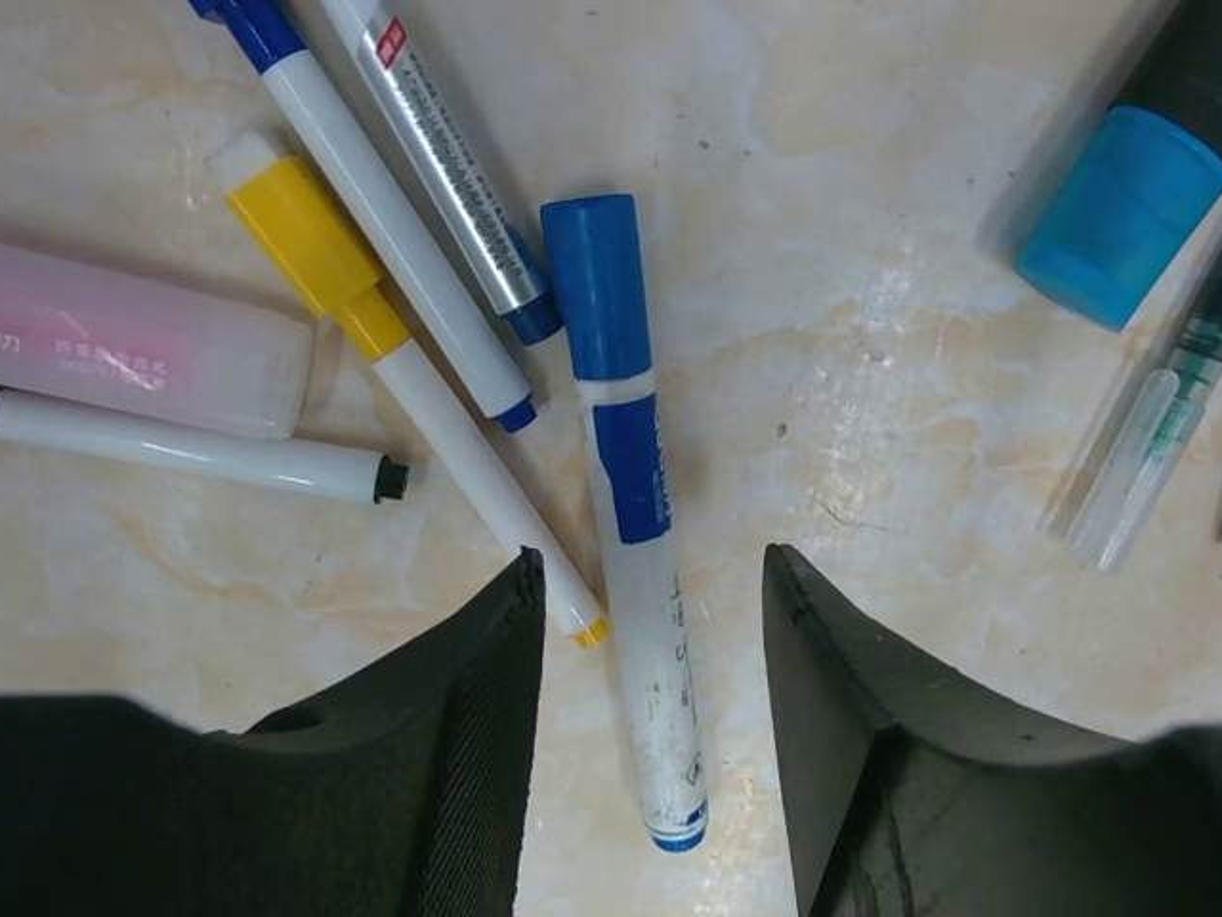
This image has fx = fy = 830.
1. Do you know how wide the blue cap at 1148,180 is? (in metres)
0.024 m
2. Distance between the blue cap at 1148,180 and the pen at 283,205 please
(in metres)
0.147 m
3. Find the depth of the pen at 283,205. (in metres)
0.134 m
